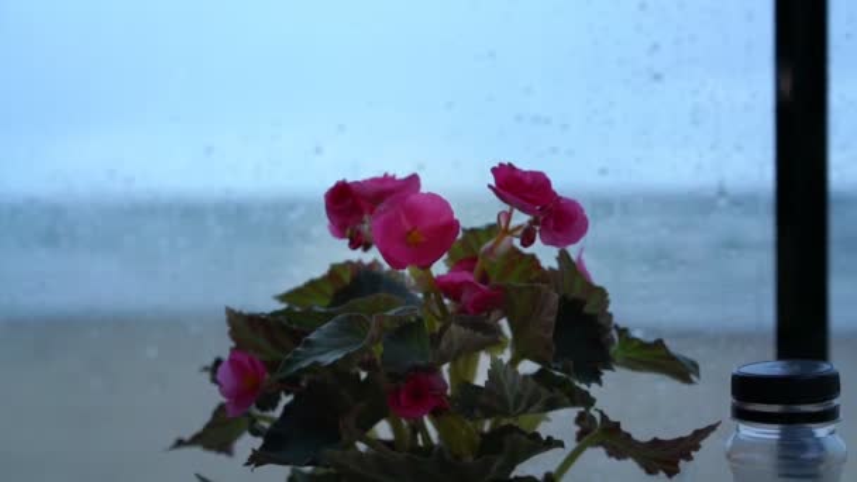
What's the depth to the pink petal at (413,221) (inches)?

23.7

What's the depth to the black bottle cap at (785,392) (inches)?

22.8

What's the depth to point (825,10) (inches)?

34.0

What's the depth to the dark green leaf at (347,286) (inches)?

25.9

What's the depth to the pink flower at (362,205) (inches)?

24.3

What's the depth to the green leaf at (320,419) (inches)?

24.0

